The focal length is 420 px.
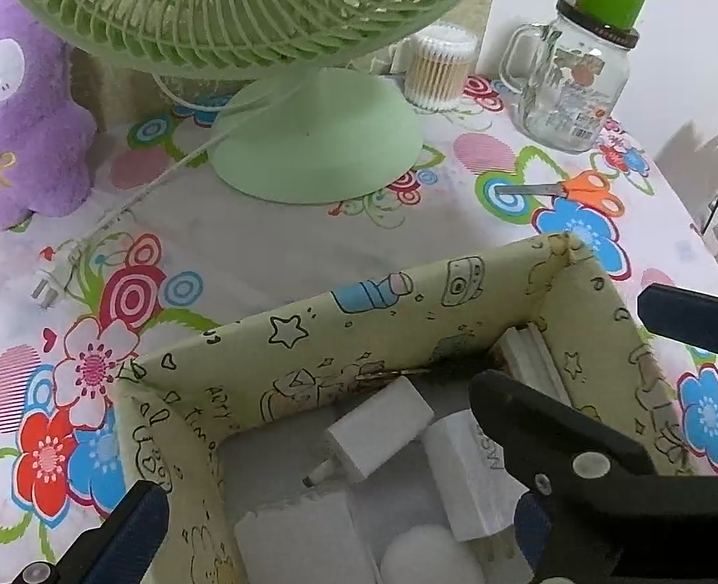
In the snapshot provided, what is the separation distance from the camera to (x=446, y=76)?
33.1cm

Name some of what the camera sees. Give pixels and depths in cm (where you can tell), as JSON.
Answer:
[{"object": "cotton-swab tub", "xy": [437, 66], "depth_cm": 32.2}, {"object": "glass jar", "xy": [574, 86]}, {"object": "black-headed key", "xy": [396, 372], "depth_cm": 18.8}, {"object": "yellow-green cartoon-print box", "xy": [308, 333], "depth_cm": 14.0}, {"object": "green desk fan", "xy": [314, 148], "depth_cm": 29.5}, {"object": "white flat case", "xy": [314, 579], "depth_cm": 14.1}]

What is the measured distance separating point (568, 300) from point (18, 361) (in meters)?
0.336

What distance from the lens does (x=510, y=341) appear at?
0.188 meters

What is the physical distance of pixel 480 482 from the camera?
15.7 cm

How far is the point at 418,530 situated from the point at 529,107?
0.347m

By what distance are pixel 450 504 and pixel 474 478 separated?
0.70 inches

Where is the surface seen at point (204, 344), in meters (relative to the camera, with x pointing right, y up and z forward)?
(-0.051, -0.016, 0.130)

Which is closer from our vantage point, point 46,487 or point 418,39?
point 46,487

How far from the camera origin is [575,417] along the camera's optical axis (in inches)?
2.96

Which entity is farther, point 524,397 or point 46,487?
point 46,487

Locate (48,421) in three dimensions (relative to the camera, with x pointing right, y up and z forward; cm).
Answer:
(-19.6, -7.3, 20.2)

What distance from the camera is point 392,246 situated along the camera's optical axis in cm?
27.5

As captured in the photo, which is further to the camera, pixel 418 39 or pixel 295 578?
pixel 418 39

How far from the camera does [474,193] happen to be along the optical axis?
0.307 meters

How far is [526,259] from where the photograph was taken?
0.155 m

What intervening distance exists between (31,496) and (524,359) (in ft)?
0.958

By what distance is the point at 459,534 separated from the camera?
0.517 ft
